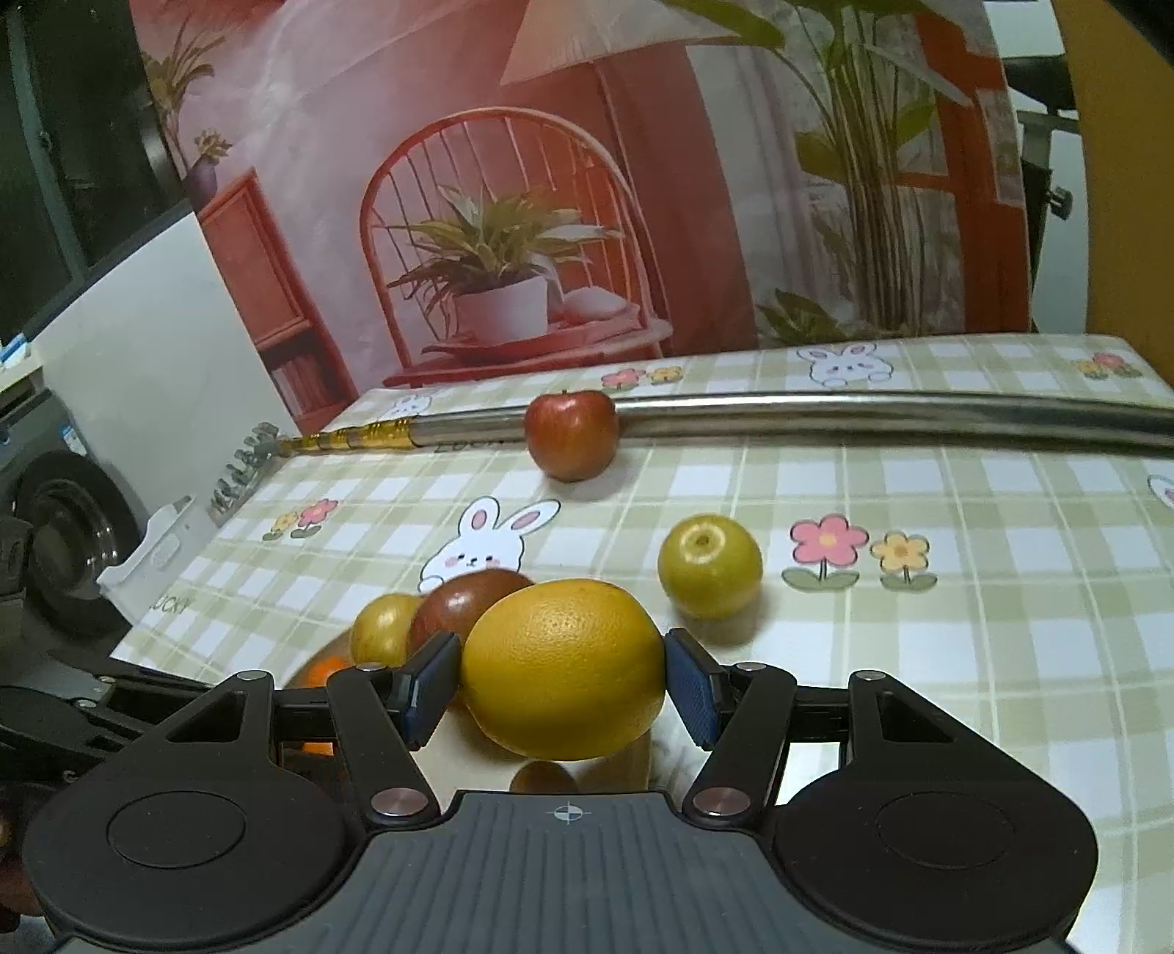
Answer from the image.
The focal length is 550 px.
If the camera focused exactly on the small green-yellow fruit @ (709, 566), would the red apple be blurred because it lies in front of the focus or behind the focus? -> behind the focus
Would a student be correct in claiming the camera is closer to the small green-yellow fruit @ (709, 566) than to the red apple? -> yes
